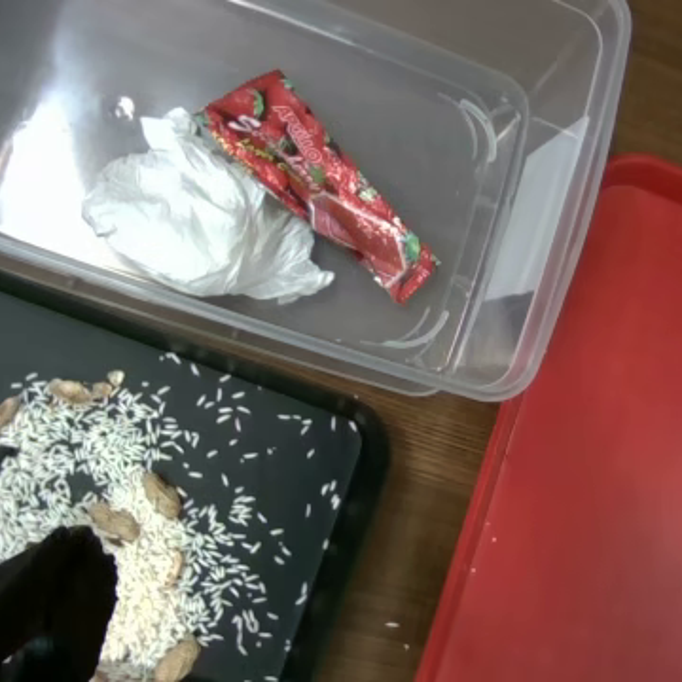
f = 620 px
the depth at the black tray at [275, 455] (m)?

Roughly 0.317 m from the viewpoint.

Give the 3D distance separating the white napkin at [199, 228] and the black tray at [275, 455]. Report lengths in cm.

It's about 12.0 cm.

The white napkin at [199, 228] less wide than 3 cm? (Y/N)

N.

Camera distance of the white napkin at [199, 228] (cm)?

About 27.8 cm from the camera.

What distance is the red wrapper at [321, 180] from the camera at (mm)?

About 318 mm.

